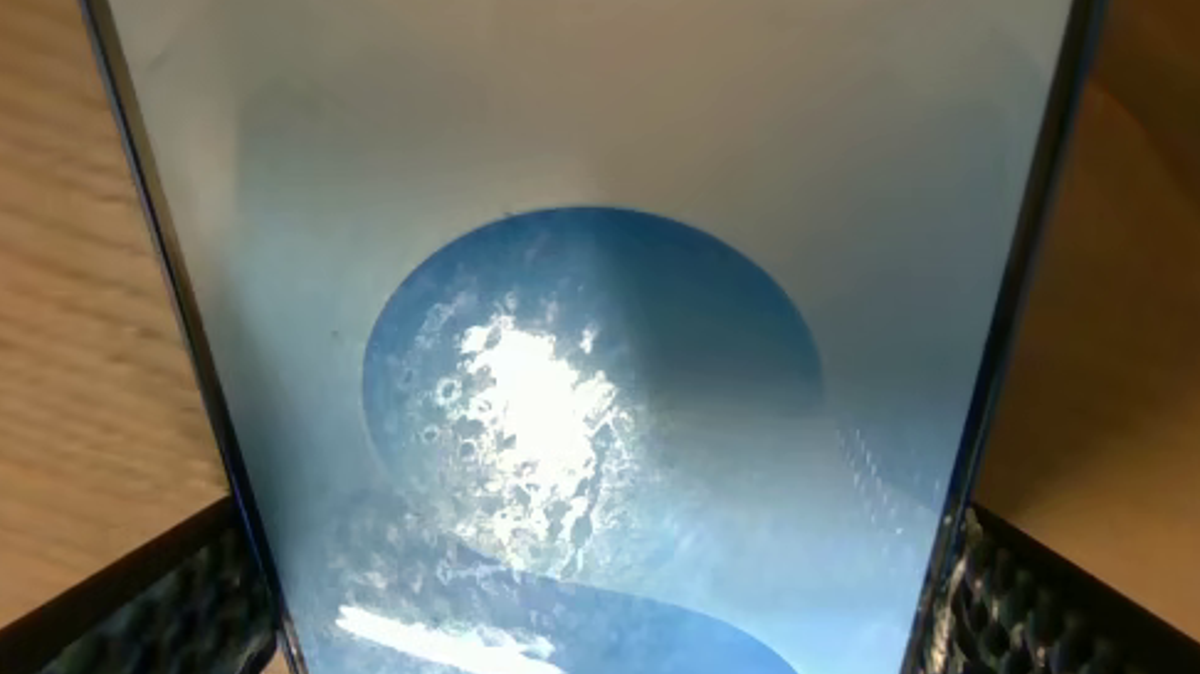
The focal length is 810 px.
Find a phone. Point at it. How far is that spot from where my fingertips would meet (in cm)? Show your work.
Where the fingertips would meet: pixel (593, 546), depth ≈ 9.5 cm
Phone: pixel (591, 99), depth ≈ 6.8 cm
Ahead = object depth - fingertip depth = 6.8 - 9.5 = -2.7 cm
Right of the fingertips ≈ 0.0 cm
Down from the fingertips ≈ -4.8 cm
Total distance = sqrt(ahead^2 + right^2 + down^2) = sqrt((-2.7)^2 + 0.0^2 + (-4.8)^2) = 5.5 cm
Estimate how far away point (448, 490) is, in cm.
8.8
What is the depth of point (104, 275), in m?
0.080
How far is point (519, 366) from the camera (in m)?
0.080
